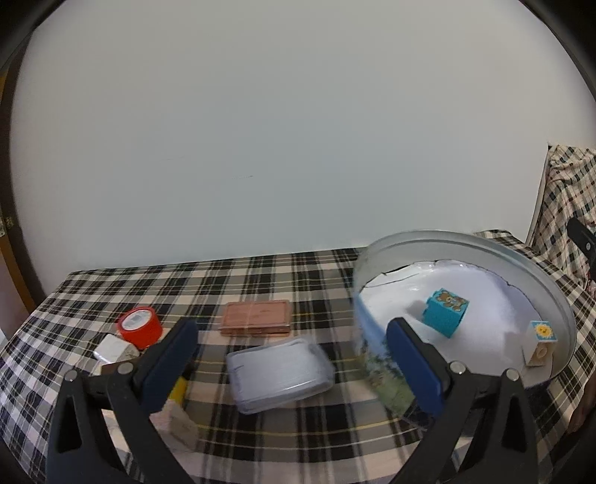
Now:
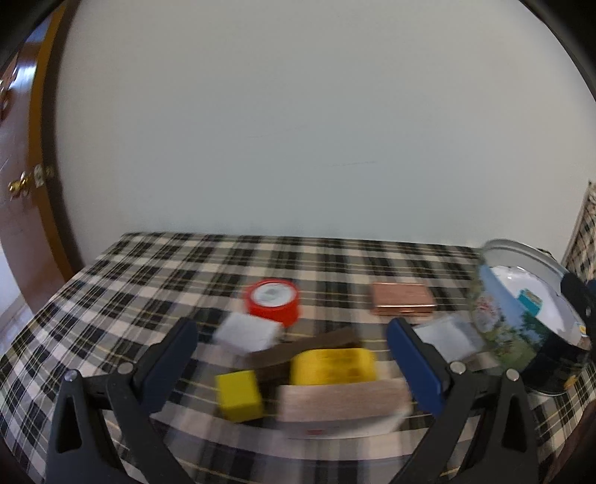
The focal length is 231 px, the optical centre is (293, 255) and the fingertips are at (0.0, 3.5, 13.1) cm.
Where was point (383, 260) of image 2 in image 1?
[266, 276]
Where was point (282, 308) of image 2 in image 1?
[135, 331]
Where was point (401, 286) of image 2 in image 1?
[258, 305]
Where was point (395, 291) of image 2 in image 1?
[247, 311]
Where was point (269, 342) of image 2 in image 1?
[119, 358]
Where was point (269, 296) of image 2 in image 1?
[132, 321]
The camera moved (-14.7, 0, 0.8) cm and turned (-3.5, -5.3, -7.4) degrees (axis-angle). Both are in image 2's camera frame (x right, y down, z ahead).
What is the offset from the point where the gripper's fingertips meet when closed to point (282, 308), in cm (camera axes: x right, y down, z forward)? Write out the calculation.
Same point in image 1: (135, 331)
Lens distortion: too large to triangulate
Estimated depth ~ 20.7 cm
Right of the camera = (x - centre x) * depth / focal length = (282 - 293) * 20.7 / 231 = -1.0 cm
Down from the camera = (y - centre y) * depth / focal length = (308 - 255) * 20.7 / 231 = 4.7 cm
From the fingertips = (right, down, depth) - fingertips = (-1.0, 4.7, 20.7) - (0.0, 3.5, 13.1) = (-1.0, 1.2, 7.6) cm
Between the fingers? no
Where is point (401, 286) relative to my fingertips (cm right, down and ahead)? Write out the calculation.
Same point in image 1: (258, 305)
Lens distortion: too large to triangulate
Estimated depth ~ 24.5 cm
Right of the camera ~ 12.6 cm
Down from the camera ~ 3.6 cm
From the fingertips = (right, down, depth) - fingertips = (12.6, 3.6, 24.5) - (0.0, 3.5, 13.1) = (12.6, 0.1, 11.4) cm
Between the fingers? no
